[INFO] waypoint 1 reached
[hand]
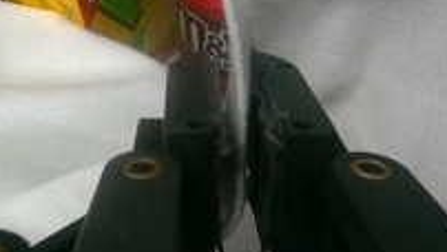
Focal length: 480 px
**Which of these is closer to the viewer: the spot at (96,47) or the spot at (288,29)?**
the spot at (288,29)

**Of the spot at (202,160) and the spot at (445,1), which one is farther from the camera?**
the spot at (445,1)

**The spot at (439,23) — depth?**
9.9 centimetres

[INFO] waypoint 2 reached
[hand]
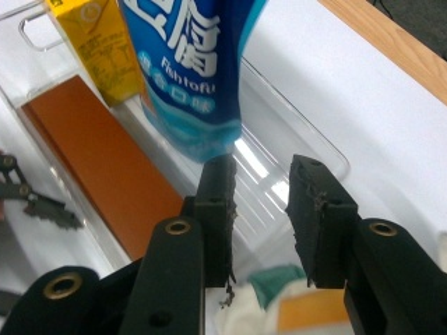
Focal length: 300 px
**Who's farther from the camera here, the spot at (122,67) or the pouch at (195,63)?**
the spot at (122,67)

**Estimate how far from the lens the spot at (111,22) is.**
21.9 centimetres

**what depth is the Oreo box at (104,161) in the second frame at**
21.0 centimetres

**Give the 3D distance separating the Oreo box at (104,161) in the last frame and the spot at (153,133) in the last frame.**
8.4 centimetres

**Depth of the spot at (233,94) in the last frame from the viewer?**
17.5 centimetres

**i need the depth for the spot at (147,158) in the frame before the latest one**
7.2 centimetres

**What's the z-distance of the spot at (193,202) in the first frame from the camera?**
7.8 centimetres

